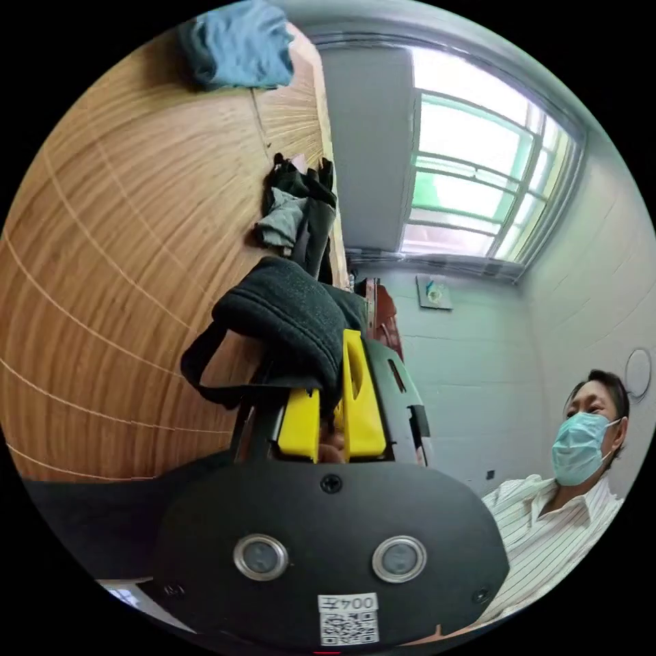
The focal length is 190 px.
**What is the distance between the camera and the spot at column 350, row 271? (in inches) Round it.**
99 inches

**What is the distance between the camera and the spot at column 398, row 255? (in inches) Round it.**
102 inches

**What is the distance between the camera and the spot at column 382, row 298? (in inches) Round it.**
101 inches

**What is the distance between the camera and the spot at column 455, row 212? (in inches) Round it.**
76 inches

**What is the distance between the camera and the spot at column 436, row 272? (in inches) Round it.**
107 inches

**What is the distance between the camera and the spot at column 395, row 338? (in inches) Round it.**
91 inches

